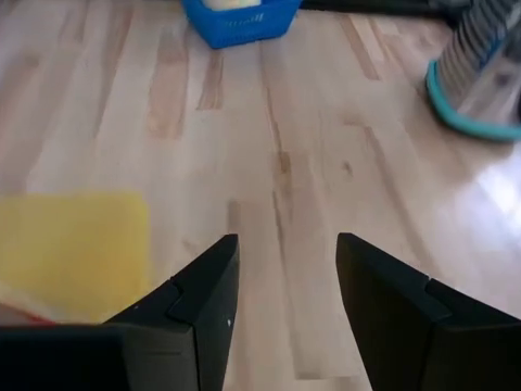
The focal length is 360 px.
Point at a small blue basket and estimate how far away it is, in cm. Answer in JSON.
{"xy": [228, 27], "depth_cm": 46.7}
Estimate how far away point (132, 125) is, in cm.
37.6
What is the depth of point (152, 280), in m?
0.272
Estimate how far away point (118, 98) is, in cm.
40.1
